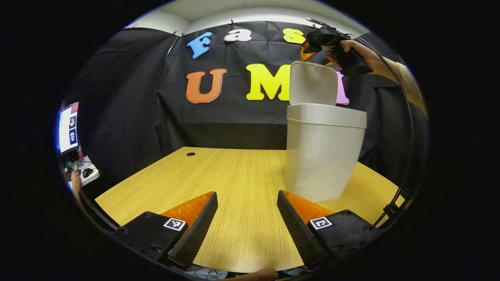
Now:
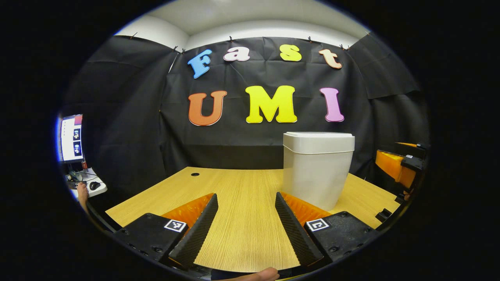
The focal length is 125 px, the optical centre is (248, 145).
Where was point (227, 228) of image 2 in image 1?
[221, 212]
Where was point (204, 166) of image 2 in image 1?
[201, 146]
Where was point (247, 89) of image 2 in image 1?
[248, 67]
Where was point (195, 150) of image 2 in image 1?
[192, 129]
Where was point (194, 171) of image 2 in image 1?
[190, 151]
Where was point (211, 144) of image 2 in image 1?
[209, 122]
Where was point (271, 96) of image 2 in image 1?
[273, 74]
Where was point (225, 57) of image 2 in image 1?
[225, 38]
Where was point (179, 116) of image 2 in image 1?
[176, 95]
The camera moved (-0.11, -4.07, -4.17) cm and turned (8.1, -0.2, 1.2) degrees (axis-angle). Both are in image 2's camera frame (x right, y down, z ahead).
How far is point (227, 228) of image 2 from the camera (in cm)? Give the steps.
In image 1: (221, 212)
Lens distortion: too large to triangulate
Depth: about 27.4 cm
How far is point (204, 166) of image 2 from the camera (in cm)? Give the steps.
In image 1: (201, 146)
Lens distortion: too large to triangulate
Depth: about 79.4 cm
